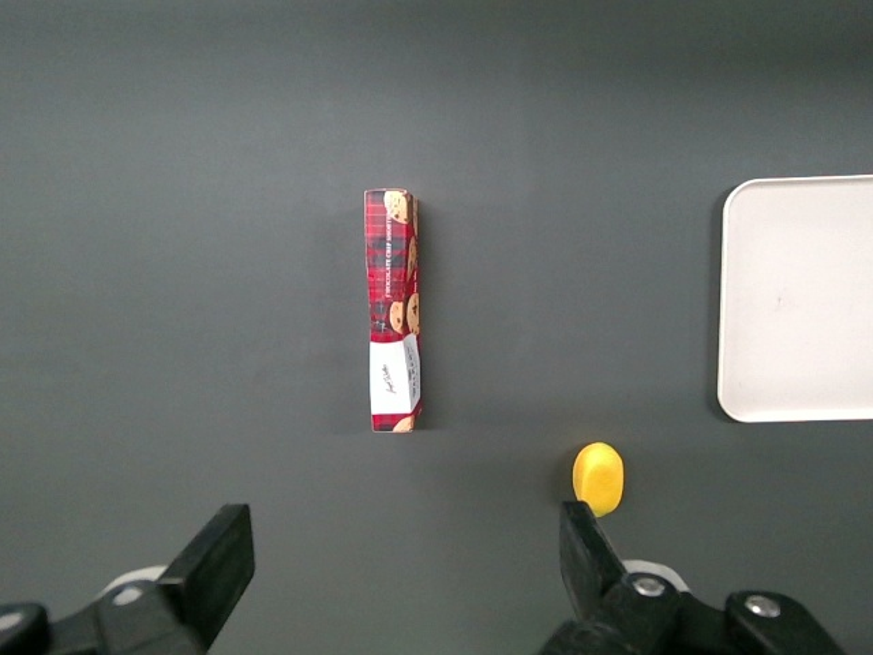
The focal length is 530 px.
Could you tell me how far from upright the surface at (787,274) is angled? 89 degrees
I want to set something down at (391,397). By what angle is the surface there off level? 5 degrees
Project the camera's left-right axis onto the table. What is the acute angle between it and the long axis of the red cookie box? 89 degrees
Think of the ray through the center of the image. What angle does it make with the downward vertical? 6 degrees
